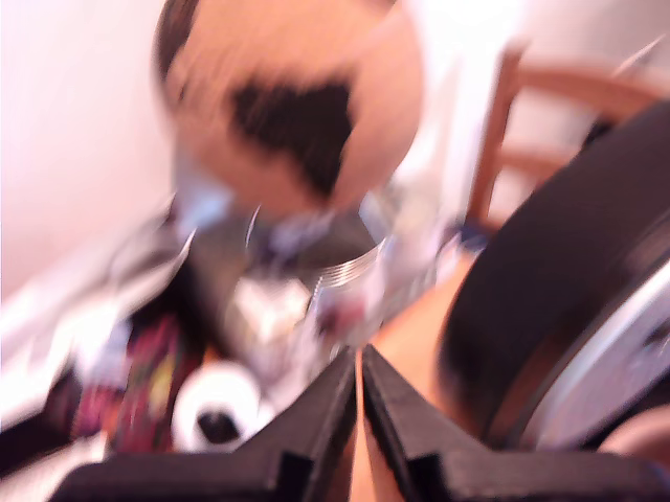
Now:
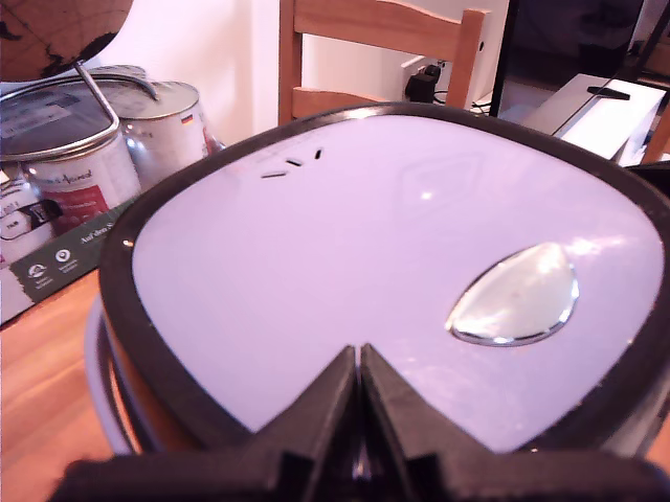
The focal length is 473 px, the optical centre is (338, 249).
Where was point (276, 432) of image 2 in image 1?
on the gripper
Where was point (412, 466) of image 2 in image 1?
on the gripper
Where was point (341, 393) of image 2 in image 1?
on the gripper
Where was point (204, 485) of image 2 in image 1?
on the gripper
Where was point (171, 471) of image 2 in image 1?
on the gripper
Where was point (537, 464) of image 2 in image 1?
on the gripper
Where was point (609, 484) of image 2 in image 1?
on the gripper
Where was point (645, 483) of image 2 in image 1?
on the gripper
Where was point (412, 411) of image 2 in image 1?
on the gripper
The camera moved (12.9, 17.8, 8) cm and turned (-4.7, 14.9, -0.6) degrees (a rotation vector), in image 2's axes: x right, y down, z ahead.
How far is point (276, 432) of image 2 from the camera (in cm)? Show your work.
In image 1: it moves with the camera, so can't triangulate
Depth by eye ~ 8.6 cm
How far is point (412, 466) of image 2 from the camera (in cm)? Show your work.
In image 1: it moves with the camera, so can't triangulate
Depth by eye ~ 7.1 cm
